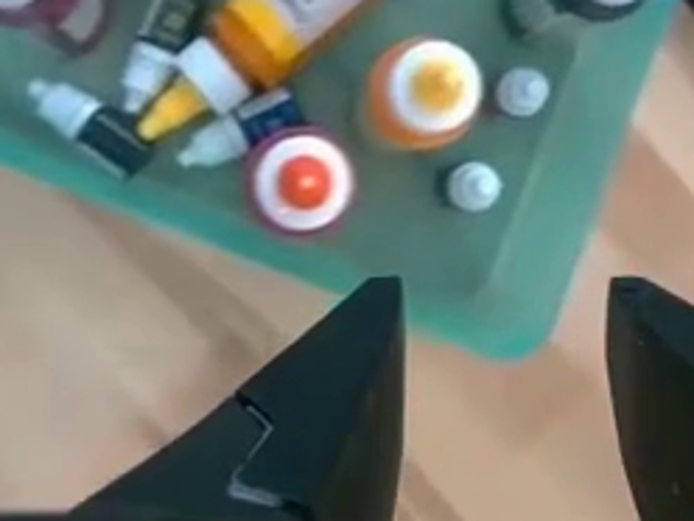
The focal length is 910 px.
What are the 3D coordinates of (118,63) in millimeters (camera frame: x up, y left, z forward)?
(76, 86, 352)

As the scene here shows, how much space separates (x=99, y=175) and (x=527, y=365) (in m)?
0.18

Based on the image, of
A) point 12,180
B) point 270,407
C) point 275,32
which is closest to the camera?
point 270,407

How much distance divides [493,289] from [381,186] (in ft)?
0.20

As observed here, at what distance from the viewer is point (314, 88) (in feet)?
1.18

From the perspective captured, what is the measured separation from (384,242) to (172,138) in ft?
0.30

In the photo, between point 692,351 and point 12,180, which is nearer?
point 692,351

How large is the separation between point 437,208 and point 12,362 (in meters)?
0.17

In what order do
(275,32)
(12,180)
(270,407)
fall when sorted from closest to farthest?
1. (270,407)
2. (275,32)
3. (12,180)

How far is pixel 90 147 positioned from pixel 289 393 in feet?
0.92

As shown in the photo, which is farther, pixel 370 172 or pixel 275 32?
pixel 370 172

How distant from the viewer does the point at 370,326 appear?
0.09 meters

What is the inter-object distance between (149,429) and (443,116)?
16.9 centimetres

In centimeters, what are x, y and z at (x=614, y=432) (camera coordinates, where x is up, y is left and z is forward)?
(-7.2, -11.2, 38.0)

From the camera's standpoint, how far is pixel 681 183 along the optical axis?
37.6 cm

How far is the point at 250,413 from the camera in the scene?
0.244ft

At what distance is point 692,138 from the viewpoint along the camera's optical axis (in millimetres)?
375

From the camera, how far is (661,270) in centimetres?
37.7

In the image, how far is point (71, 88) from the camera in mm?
350

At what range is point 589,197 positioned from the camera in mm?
308

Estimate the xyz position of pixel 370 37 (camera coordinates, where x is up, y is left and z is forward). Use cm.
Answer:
(8.9, -1.0, 36.0)

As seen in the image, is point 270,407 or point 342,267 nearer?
point 270,407

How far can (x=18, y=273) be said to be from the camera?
13.98 inches
